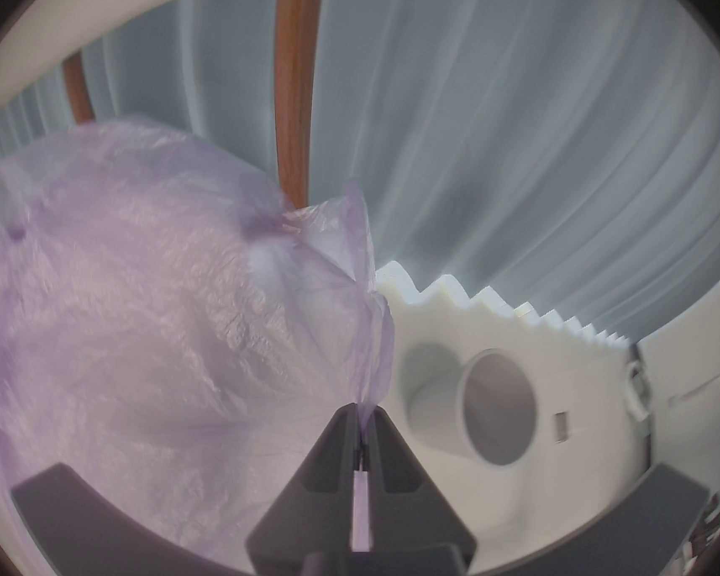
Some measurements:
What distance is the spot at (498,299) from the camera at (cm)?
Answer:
73.8 cm.
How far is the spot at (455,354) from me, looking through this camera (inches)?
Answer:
25.4 in.
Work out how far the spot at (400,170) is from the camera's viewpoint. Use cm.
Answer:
33.8 cm.
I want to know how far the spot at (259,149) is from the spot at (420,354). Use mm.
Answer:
646 mm.
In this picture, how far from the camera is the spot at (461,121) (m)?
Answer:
0.307 m.
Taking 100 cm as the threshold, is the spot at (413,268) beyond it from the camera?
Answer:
No.
